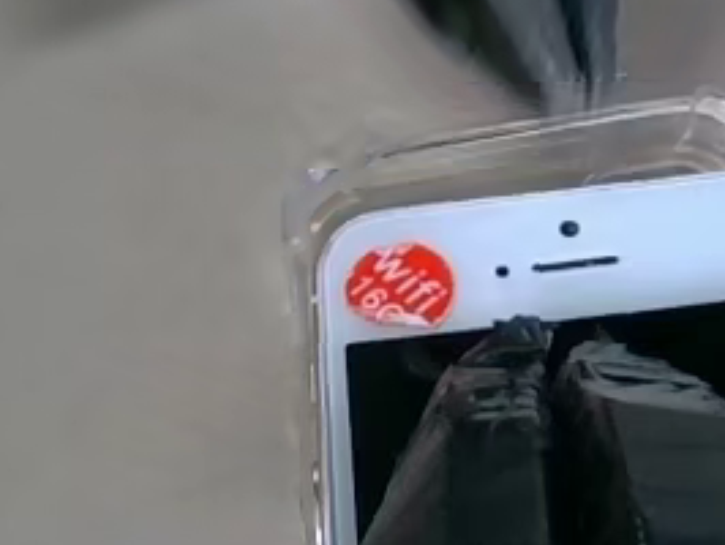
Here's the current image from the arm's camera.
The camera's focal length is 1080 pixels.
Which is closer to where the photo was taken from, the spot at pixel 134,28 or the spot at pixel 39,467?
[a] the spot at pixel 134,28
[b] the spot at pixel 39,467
b
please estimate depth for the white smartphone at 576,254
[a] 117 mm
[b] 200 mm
a
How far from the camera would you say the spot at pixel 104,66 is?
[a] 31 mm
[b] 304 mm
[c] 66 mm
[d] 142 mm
d
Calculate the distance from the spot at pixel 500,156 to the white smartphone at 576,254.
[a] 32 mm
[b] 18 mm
b
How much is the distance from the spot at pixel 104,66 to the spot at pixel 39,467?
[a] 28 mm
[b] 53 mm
b
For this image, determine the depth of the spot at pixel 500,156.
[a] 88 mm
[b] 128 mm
b
